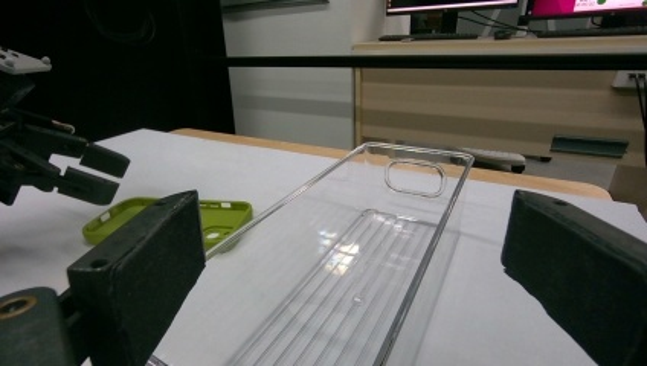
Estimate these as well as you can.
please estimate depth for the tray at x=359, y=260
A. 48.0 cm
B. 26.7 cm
B. 26.7 cm
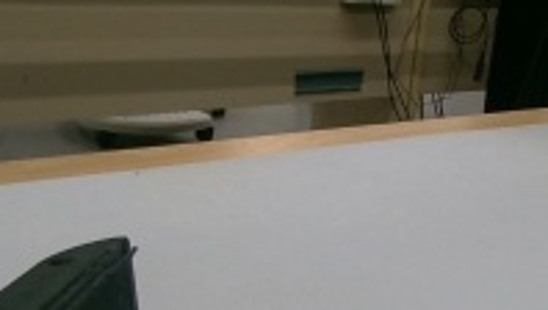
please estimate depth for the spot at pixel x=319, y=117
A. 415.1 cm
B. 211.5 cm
B. 211.5 cm
